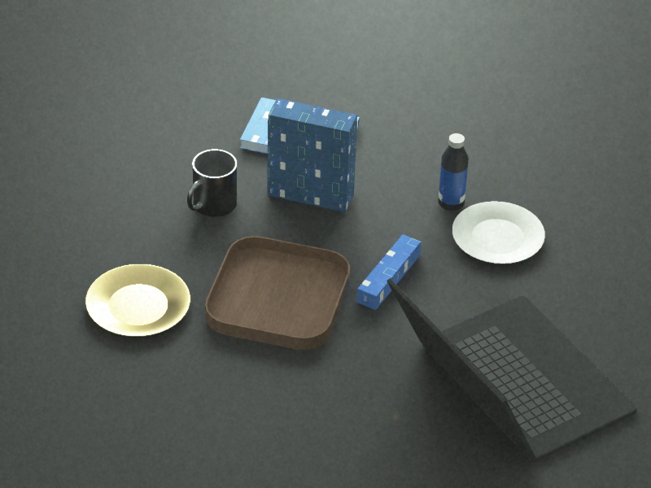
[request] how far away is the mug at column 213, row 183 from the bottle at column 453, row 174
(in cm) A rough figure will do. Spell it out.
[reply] forty-seven centimetres
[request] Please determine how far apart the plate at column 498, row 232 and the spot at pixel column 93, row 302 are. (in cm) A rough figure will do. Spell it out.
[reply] eighty-one centimetres
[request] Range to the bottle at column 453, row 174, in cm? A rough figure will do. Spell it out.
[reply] four hundred twenty-eight centimetres
